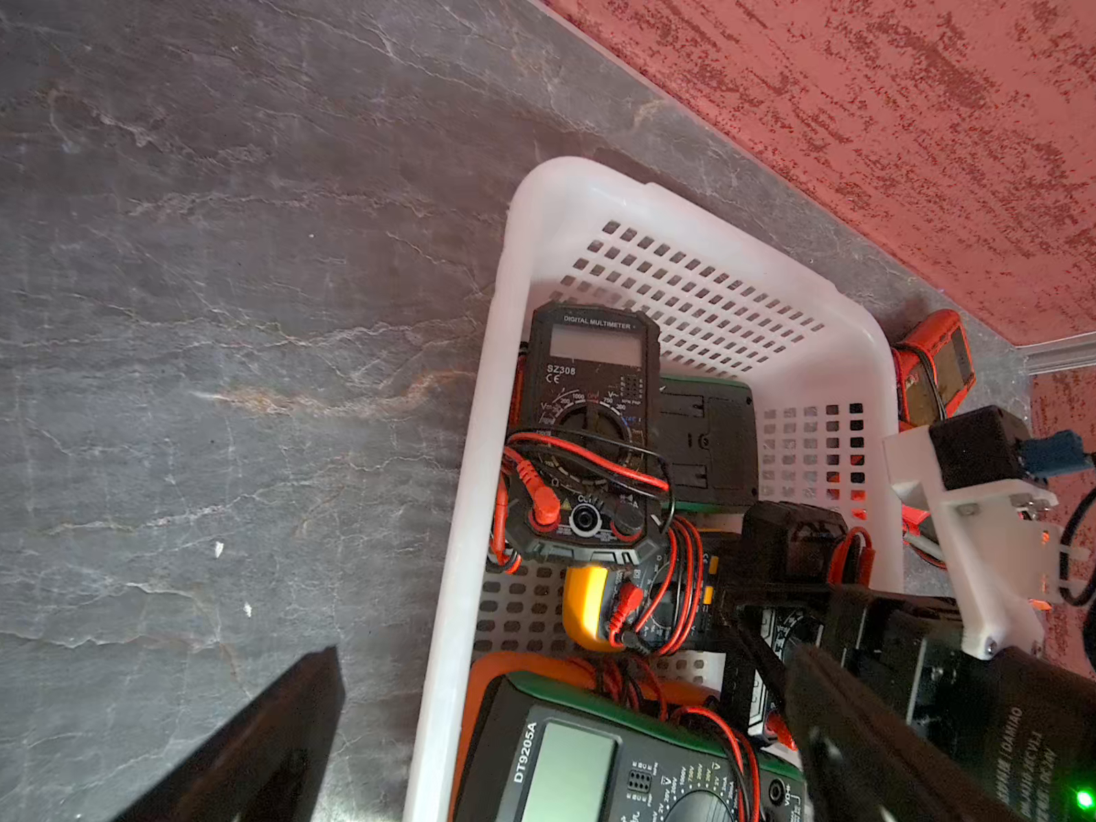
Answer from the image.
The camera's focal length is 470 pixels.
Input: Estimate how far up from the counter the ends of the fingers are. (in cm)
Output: 17.2 cm
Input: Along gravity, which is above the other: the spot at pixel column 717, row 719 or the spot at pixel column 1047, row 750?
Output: the spot at pixel column 1047, row 750
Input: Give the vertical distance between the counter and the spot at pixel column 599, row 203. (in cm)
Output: 9.9 cm
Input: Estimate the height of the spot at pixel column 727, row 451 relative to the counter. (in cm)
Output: 3.6 cm
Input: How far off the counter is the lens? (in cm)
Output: 26.2 cm
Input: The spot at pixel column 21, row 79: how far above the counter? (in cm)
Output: 0.0 cm
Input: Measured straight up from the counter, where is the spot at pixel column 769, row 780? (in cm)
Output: 10.0 cm
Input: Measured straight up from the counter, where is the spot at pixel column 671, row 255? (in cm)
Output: 8.9 cm
